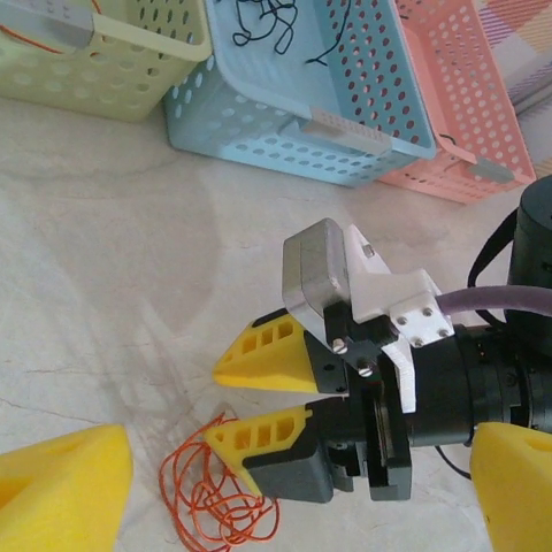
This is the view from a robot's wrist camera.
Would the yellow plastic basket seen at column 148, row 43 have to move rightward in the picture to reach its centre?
yes
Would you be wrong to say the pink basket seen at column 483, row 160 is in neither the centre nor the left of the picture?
no
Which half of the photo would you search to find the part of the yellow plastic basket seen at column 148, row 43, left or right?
left
